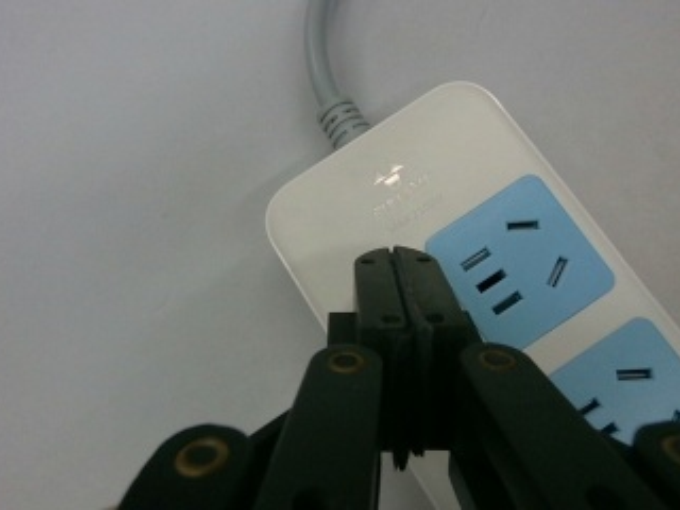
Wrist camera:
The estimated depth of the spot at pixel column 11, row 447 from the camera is 149 millimeters.
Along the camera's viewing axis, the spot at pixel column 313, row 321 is 144 millimeters out.
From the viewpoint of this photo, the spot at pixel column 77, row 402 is 149 millimeters away.
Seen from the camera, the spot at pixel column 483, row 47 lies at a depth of 155 millimeters.
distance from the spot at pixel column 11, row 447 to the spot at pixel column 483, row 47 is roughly 202 millimeters
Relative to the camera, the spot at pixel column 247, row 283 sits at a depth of 149 millimeters.
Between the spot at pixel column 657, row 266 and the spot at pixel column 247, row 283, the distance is 126 millimeters.
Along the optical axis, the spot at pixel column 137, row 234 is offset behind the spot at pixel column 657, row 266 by 21 millimeters.
